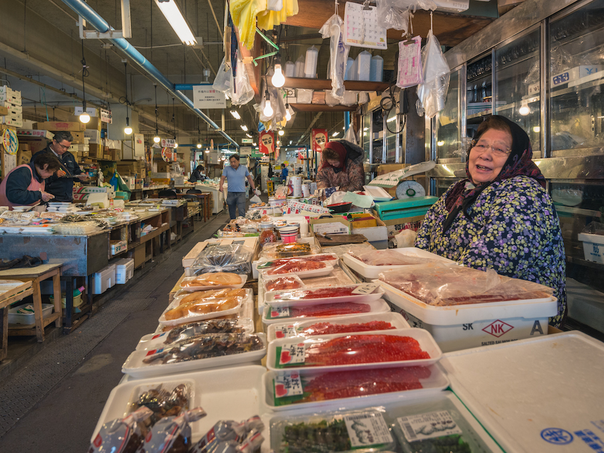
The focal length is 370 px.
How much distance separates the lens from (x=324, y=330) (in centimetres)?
118

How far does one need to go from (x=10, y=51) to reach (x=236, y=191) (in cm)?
567

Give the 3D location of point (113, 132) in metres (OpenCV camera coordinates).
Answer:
(-7.71, -3.83, 14.78)

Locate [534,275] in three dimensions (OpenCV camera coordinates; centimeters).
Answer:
(117, 25, 187)

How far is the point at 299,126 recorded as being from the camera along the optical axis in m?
24.5

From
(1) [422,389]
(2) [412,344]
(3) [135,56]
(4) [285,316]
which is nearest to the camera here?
(1) [422,389]

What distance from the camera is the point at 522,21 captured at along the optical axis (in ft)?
10.3

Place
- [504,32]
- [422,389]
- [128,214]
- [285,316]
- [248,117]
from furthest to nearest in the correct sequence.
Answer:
1. [248,117]
2. [128,214]
3. [504,32]
4. [285,316]
5. [422,389]

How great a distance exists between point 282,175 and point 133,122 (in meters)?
8.00

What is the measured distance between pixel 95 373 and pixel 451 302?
2935 millimetres

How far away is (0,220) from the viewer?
3.94 meters

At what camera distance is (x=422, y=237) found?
8.89 ft

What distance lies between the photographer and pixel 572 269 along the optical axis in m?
2.93

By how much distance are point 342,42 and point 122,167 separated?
12.2m

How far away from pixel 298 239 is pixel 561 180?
2.07 meters

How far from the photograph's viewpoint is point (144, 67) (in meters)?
7.39

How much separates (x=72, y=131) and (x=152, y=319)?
8.57 m

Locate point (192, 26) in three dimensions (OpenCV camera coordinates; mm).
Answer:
(-2729, -4961, 9035)

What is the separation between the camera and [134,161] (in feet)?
44.1

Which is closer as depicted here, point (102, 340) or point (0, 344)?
point (0, 344)

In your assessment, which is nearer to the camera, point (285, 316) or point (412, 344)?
point (412, 344)

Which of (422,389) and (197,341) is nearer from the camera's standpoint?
(422,389)

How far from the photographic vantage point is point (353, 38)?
2898 millimetres
